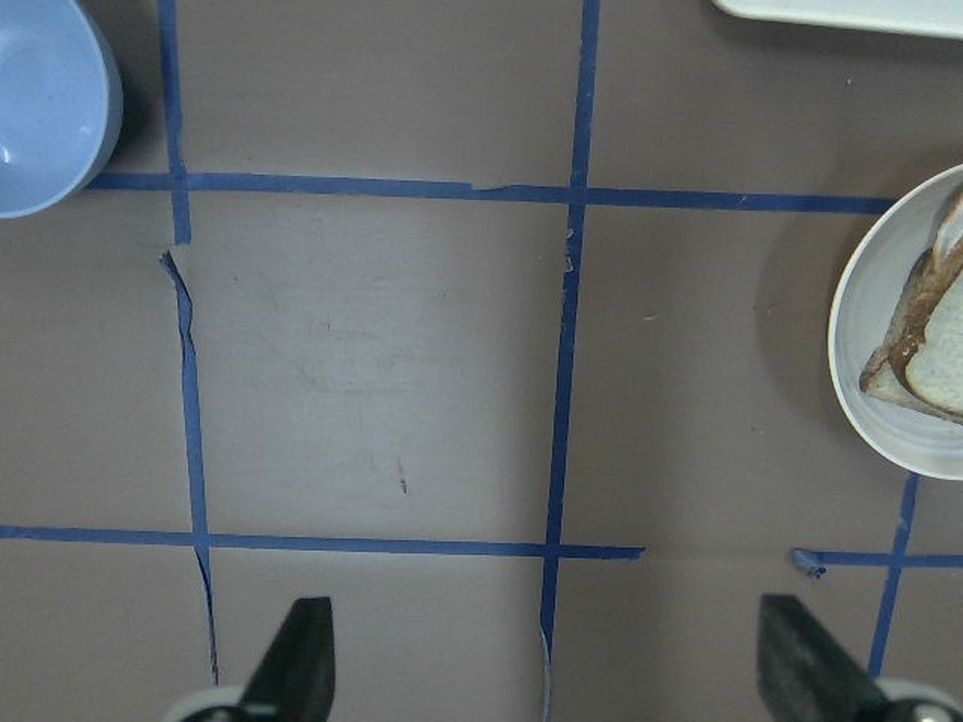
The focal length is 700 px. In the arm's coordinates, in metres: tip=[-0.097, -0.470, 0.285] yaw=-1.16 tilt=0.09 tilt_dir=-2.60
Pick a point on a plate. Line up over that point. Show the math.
Plate: at (921, 442)
Going straight down, the gripper lands at: (502, 361)
Offset right in the picture ≈ 0.270 m
Offset up in the picture ≈ -0.059 m
Picture right, in the arm's axes = (cos(yaw), sin(yaw)) = (cos(-1.16), sin(-1.16)) = (0.399, -0.917)
Picture up, in the arm's axes = (-sin(yaw), cos(yaw)) = (0.917, 0.399)
Move = offset right * picture right + offset up * picture up = 0.270 * (0.399, -0.917) + (-0.059) * (0.917, 0.399) = (0.054, -0.271) m
Target = tip + move = (-0.097, -0.470) + (0.054, -0.271) = (-0.043, -0.741) m
Distance to move = sqrt(0.054^2 + (-0.271)^2) = 0.276 m
Already lined up (within 0.02 m)? 0.276 >= 0.02, so no
